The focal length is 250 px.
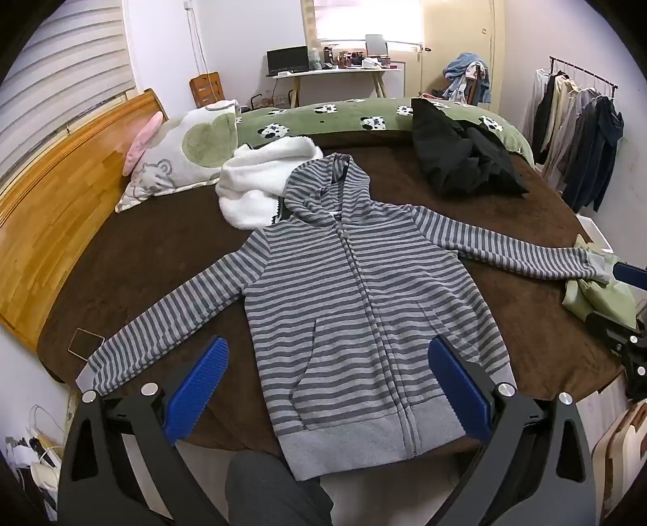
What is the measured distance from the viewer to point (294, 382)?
1.098 ft

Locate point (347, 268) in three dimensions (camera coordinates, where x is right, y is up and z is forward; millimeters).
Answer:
(43, -1, 483)

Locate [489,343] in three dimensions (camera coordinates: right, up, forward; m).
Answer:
(0.259, -0.120, 0.319)

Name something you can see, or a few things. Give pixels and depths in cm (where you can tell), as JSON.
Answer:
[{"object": "brown blanket", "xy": [142, 259], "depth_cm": 57.6}, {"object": "cluttered white desk", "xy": [323, 71], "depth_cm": 147.4}, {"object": "wooden headboard", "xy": [61, 194]}, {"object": "heart-patterned pillow", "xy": [182, 154], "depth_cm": 78.1}, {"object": "grey striped hoodie", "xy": [352, 291], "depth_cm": 44.5}, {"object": "black jacket", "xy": [461, 154], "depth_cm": 60.7}]

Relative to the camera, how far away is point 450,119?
702 millimetres

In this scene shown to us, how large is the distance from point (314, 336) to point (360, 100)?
3.427 feet

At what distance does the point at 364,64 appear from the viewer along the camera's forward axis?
1400mm

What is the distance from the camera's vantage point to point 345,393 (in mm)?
311

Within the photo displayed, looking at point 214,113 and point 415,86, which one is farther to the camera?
point 415,86

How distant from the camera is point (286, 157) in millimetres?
684

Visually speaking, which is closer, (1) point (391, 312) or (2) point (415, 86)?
(1) point (391, 312)

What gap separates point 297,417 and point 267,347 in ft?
0.410

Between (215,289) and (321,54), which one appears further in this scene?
(321,54)

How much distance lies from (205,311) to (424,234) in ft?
1.609

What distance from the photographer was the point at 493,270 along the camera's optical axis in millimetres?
447

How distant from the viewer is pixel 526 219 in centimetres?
55.1

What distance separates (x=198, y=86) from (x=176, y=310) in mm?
2122

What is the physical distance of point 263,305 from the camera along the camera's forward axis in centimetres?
44.0
